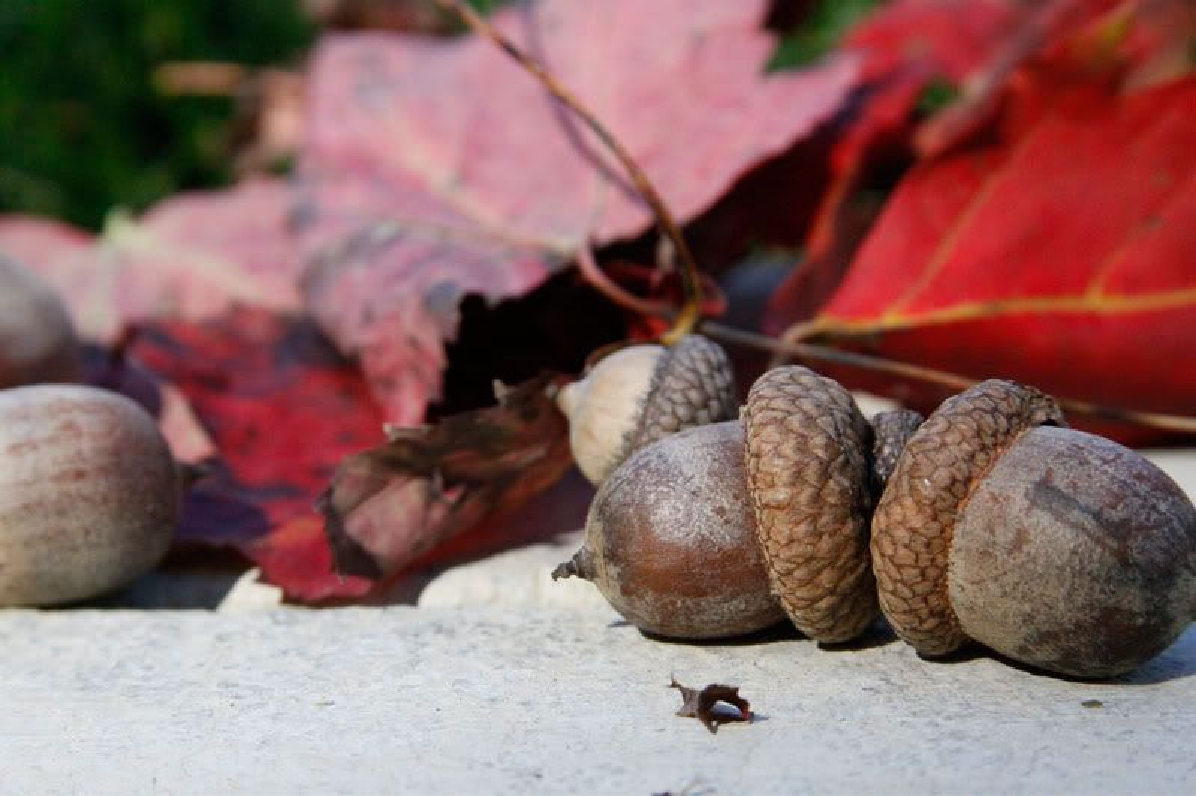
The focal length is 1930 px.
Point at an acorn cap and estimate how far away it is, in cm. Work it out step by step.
Location: (812, 500)
Endpoints: (794, 365), (833, 641)
Size in pixels = sqrt((833 - 794)^2 + (641 - 365)^2) = 279 px
True size: about 1.7 cm
Distance from the camera = focal length * true size / size in pixels = 1930 * 1.7 / 279 = 11.8 cm
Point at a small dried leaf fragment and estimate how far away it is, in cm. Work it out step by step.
Location: (445, 479)
Endpoints: (331, 539), (562, 416)
Size in pixels = sqrt((562 - 331)^2 + (539 - 416)^2) = 262 px
True size: about 1.9 cm
Distance from the camera = focal length * true size / size in pixels = 1930 * 1.9 / 262 = 14.0 cm
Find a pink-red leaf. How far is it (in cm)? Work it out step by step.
Location: (267, 434)
Endpoints: (231, 311), (312, 596)
Size in pixels = sqrt((312 - 231)^2 + (596 - 311)^2) = 296 px
True size: about 2.6 cm
Distance from the camera = focal length * true size / size in pixels = 1930 * 2.6 / 296 = 17.0 cm
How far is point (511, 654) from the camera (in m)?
0.12
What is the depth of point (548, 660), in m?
0.12
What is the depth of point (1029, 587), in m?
0.11
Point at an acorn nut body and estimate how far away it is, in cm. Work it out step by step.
Location: (680, 539)
Endpoints: (668, 437), (692, 638)
Size in pixels = sqrt((692 - 668)^2 + (638 - 437)^2) = 202 px
True size: about 1.3 cm
Distance from the camera = focal length * true size / size in pixels = 1930 * 1.3 / 202 = 12.4 cm
